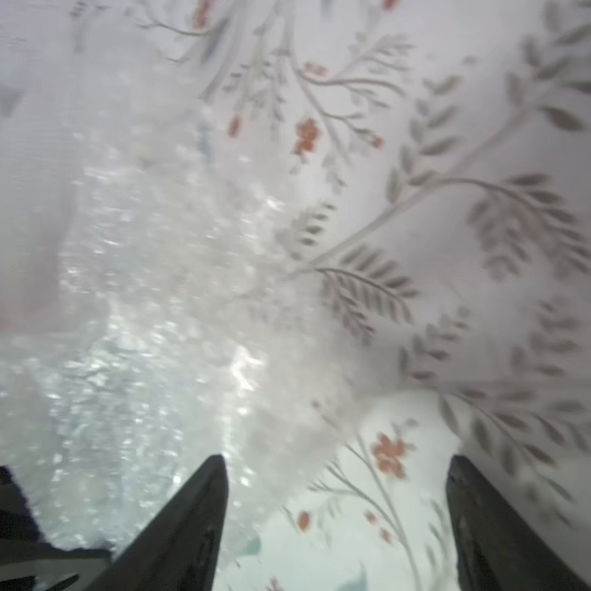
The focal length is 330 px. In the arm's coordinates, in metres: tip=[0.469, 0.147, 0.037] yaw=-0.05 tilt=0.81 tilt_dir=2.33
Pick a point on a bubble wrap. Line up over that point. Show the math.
Bubble wrap: pixel (221, 368)
Where the gripper would land: (379, 452)
Error right in the picture ≈ -0.086 m
Error up in the picture ≈ 0.019 m
Picture right, in the arm's axes = (cos(yaw), sin(yaw)) = (cos(-0.05), sin(-0.05)) = (0.999, -0.050)
Picture up, in the arm's axes = (-sin(yaw), cos(yaw)) = (0.050, 0.999)
Move = error right · picture right + error up · picture up = -0.086 · (0.999, -0.050) + 0.019 · (0.050, 0.999) = (-0.085, 0.023) m
New position = tip + move = (0.469, 0.147) + (-0.085, 0.023) = (0.384, 0.170) m
Length of the move = √((-0.085)² + 0.023²) = 0.088 m
Lined up before moving (within 0.02 m)? 0.088 ≥ 0.02, so no
